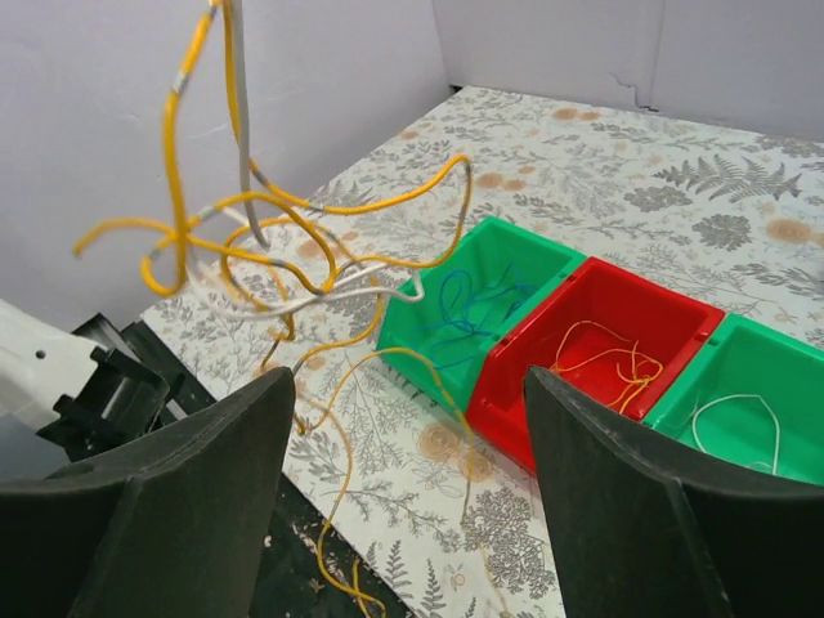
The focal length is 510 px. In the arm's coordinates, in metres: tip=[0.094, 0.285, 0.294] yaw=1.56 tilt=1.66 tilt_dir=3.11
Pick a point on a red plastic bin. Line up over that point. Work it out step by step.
Red plastic bin: at (671, 325)
Spot straight below the gripper: below the picture
Gap right in the picture ≈ 0.163 m
Gap up in the picture ≈ 0.196 m
Picture right, in the arm's axes = (cos(yaw), sin(yaw)) = (cos(1.56), sin(1.56)) = (0.011, 1.000)
Picture up, in the arm's axes = (-sin(yaw), cos(yaw)) = (-1.000, 0.011)
Move = gap right × picture right + gap up × picture up = 0.163 × (0.011, 1.000) + 0.196 × (-1.000, 0.011) = (-0.194, 0.165) m
Goal = tip + move = (0.094, 0.285) + (-0.194, 0.165) = (-0.100, 0.450) m
Length of the move = √((-0.194)² + 0.165²) = 0.255 m
Already lined up (within 0.02 m)? 0.255 ≥ 0.02, so no
